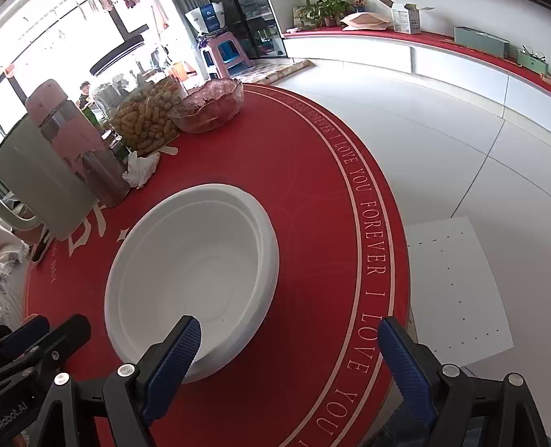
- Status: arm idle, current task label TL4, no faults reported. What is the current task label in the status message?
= TL4
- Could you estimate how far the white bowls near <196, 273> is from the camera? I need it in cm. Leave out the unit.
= 18.6
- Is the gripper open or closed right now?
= The gripper is open, with its black fingers spread well apart.
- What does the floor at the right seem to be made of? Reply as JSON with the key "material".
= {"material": "tile"}
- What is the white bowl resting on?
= The white bowl is on a red table or mat with writing along its curved edge.
